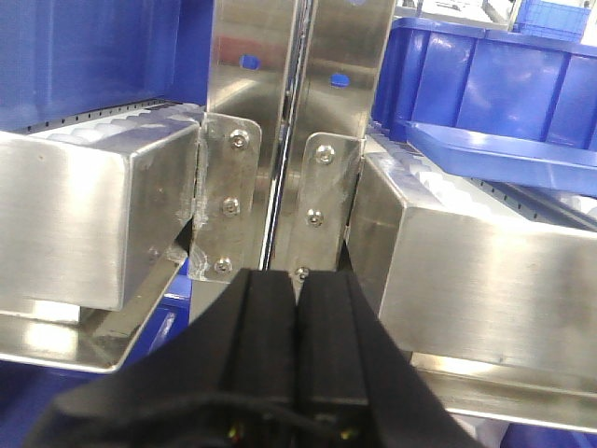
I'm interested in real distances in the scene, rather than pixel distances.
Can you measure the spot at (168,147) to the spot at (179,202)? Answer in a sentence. Going straight from the spot at (168,147) to the spot at (179,202) covers 5.3 centimeters.
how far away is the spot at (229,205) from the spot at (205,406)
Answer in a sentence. From the spot at (205,406) to the spot at (229,205) it is 25.9 centimeters.
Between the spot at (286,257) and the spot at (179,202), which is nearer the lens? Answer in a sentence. Depth-wise, of the spot at (179,202) and the spot at (286,257), the nearer is the spot at (179,202).
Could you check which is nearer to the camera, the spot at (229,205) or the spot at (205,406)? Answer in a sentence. Looking at the spot at (229,205) and the spot at (205,406), the camera sits closer to the spot at (205,406).
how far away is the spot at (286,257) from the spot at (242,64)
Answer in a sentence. The estimated distance from the spot at (286,257) to the spot at (242,64) is 13.5 centimeters.
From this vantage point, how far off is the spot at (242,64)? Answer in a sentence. The z-distance from the camera to the spot at (242,64) is 28.2 centimeters.
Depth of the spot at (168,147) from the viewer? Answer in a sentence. The spot at (168,147) appears at a camera distance of 24.2 centimeters.
